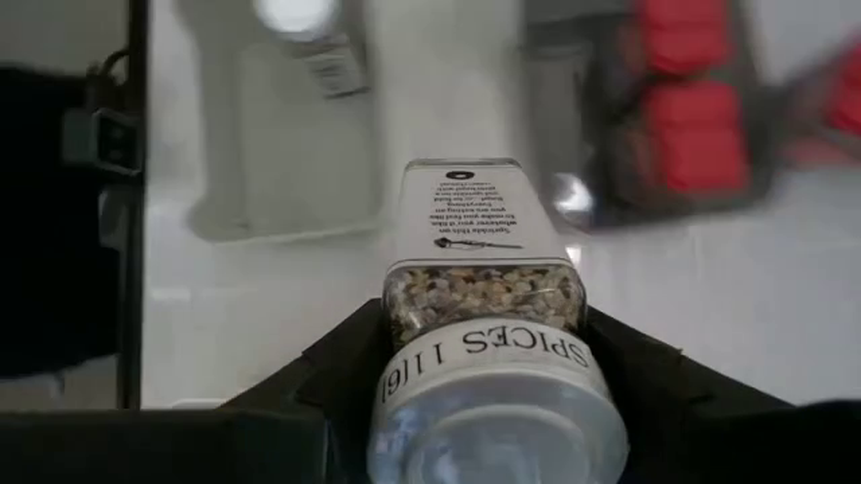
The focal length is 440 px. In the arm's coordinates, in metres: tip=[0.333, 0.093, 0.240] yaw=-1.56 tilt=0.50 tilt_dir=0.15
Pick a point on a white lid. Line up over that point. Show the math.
White lid: pixel (498, 417)
Where the gripper would land: (477, 318)
Gap right in the image ≈ 0.003 m
Gap up in the image ≈ -0.015 m
Image right, in the arm's axes = (cos(yaw), sin(yaw)) = (cos(-1.56), sin(-1.56)) = (0.011, -1.000)
Image up, in the arm's axes = (-sin(yaw), cos(yaw)) = (1.000, 0.011)
Move = gap right · image right + gap up · image up = 0.003 · (0.011, -1.000) + (-0.015) · (1.000, 0.011) = (-0.015, -0.003) m
New position = tip + move = (0.333, 0.093) + (-0.015, -0.003) = (0.318, 0.090) m
Length of the move = √((-0.015)² + (-0.003)²) = 0.015 m
Lined up before the move (within 0.02 m)? 0.015 < 0.02, so yes
